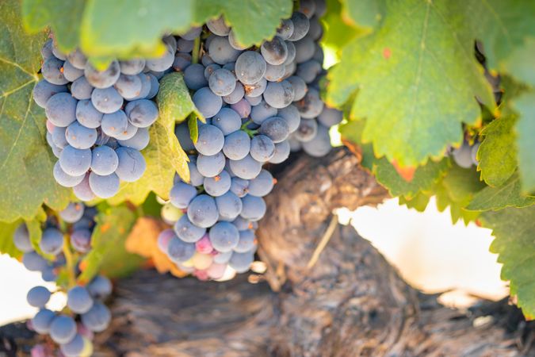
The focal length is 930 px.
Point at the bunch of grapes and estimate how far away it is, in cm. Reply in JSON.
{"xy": [98, 117], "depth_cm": 40.8}
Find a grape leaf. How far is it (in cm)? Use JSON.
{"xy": [162, 145], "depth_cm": 44.3}
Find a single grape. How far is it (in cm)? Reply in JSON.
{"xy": [103, 75], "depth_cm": 39.2}
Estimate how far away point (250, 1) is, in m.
0.396
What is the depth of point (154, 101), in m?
0.420
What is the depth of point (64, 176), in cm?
42.4
